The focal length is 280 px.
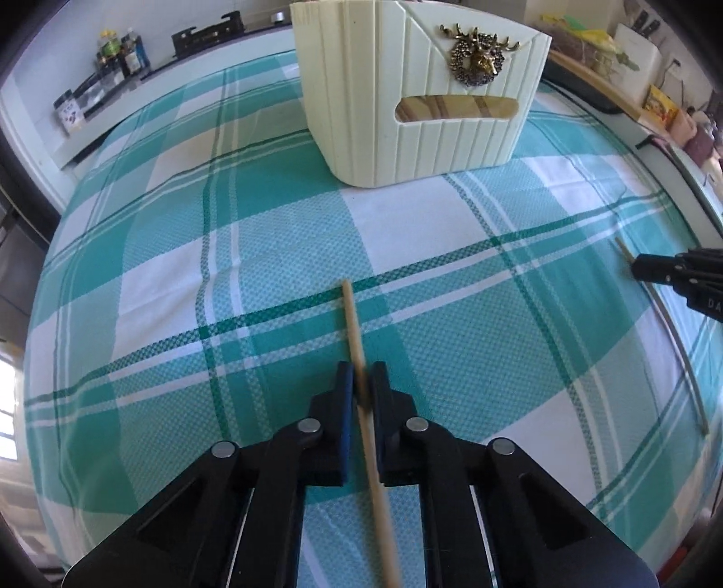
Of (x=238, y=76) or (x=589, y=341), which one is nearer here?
(x=589, y=341)

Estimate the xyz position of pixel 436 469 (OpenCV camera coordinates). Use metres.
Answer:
(0.020, 0.044, 0.060)

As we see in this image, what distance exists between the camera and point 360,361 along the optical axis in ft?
0.409

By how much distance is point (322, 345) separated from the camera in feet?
0.428

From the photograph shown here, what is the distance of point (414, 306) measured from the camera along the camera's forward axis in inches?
5.45

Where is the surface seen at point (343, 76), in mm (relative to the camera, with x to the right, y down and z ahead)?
(-8, -111, 106)

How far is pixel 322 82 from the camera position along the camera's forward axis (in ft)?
0.401

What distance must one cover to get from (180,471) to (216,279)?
0.110m

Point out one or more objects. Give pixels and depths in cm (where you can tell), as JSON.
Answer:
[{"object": "brass stag ornament", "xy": [476, 56]}, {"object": "box", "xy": [420, 94], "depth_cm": 11.8}, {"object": "teal-and-white plaid cloth", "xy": [280, 253], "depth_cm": 15.3}]

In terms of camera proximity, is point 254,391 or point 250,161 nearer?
point 254,391

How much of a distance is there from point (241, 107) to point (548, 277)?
352mm

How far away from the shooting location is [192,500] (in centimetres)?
5.1

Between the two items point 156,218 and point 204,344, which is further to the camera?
point 156,218

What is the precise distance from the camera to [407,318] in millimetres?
136

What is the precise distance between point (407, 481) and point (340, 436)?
25 millimetres

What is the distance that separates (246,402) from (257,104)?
313 mm

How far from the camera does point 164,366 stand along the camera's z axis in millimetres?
124

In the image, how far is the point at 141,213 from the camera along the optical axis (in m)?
0.181
